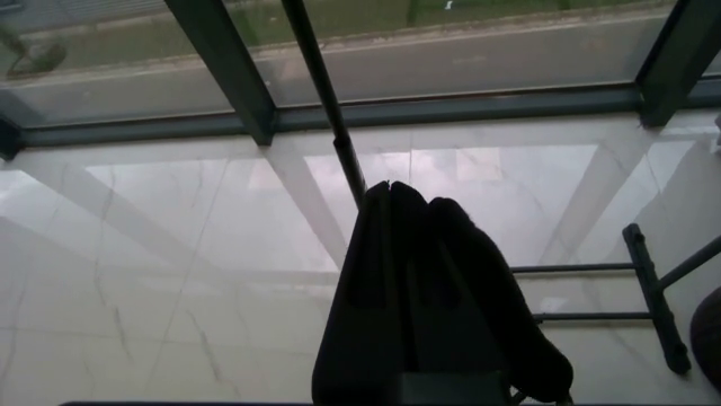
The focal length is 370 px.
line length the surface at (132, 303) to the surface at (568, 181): 1.6 meters
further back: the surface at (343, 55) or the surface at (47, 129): the surface at (47, 129)
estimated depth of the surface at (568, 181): 1.2 meters
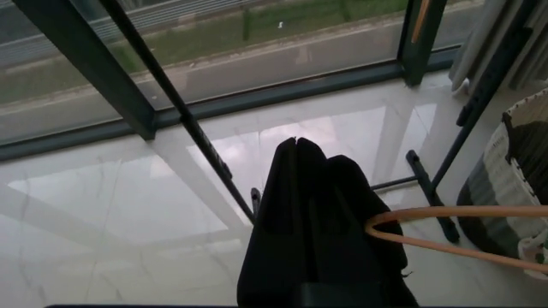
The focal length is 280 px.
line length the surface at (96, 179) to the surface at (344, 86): 1.4 meters
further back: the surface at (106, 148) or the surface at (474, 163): the surface at (106, 148)
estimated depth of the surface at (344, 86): 1.5 meters
